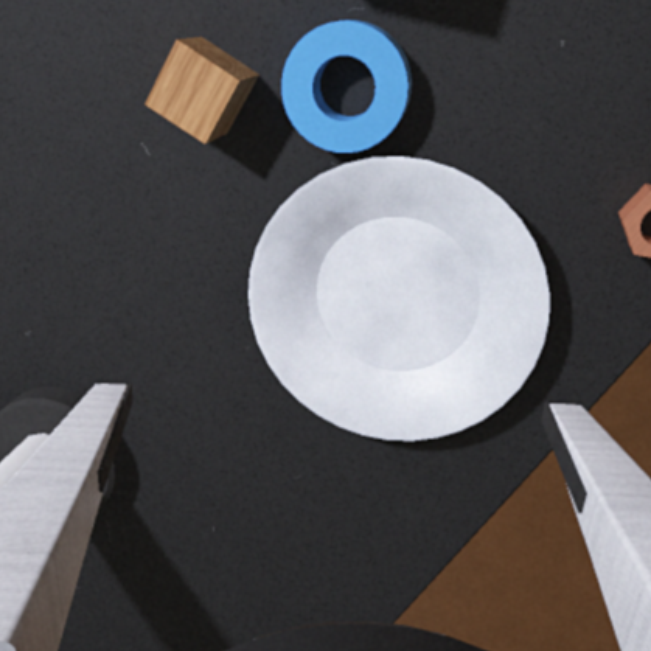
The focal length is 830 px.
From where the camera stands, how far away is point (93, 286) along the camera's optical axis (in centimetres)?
49.8

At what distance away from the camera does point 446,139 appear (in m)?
0.427

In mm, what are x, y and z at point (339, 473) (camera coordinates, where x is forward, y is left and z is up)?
(511, -8, -90)

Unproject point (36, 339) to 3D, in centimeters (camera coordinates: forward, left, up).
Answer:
(52.0, 18.3, -0.9)

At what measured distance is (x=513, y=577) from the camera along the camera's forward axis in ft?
5.123

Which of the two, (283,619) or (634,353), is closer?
(634,353)

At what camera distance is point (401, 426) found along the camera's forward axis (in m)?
0.470

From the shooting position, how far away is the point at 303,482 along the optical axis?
1.700ft

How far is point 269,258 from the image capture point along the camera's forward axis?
45.0 centimetres

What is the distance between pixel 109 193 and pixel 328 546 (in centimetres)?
25.8

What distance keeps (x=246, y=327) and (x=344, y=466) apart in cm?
10.5

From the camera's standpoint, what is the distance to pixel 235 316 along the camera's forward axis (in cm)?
48.7

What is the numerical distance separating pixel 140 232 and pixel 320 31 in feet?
0.520

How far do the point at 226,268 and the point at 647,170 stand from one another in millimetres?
229

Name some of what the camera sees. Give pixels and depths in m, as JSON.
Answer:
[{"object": "cube", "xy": [201, 89], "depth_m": 0.405}, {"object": "plate", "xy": [398, 299], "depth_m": 0.459}]

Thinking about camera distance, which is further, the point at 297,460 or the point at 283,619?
the point at 283,619

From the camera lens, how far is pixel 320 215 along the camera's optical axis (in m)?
0.441
